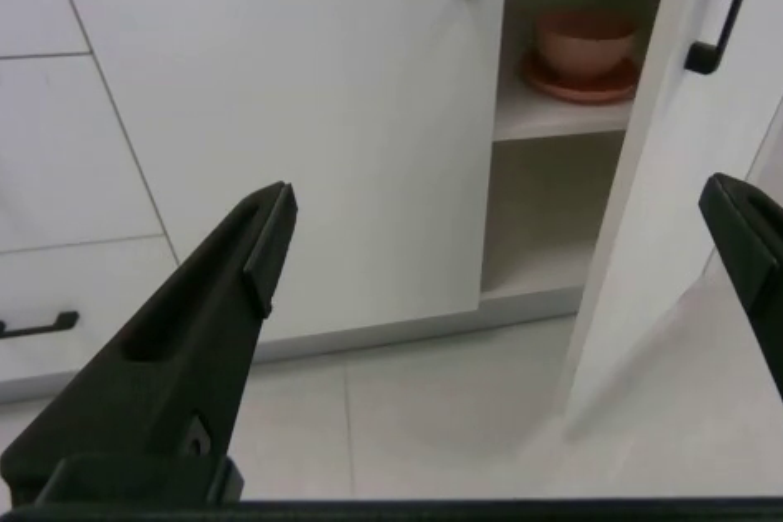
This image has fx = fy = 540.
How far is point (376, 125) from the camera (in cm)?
58.4
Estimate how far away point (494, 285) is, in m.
0.844
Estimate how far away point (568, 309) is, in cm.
94.1
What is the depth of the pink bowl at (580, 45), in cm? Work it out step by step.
True size ~ 12.4 cm
Edge pixels: (537, 45), (631, 45)
Size in pixels = 631 - 537 = 94 px
Distance from the camera = focal length * true size / size in pixels = 540 * 12.4 / 94 = 71.2 cm
